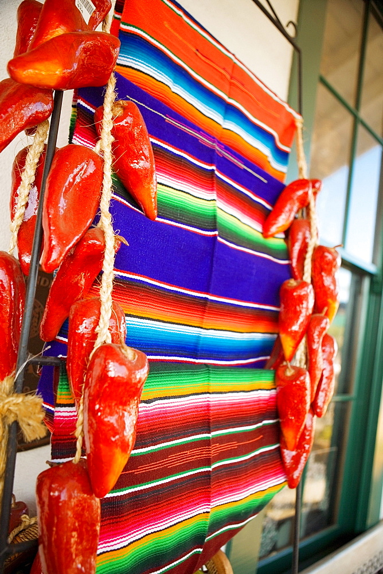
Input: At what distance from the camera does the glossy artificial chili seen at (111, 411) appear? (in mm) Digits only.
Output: 446
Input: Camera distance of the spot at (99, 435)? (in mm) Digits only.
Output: 444
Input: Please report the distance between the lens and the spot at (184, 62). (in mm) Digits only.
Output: 663
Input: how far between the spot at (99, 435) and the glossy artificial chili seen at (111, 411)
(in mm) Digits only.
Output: 24
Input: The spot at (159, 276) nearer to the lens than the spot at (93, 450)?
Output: nope
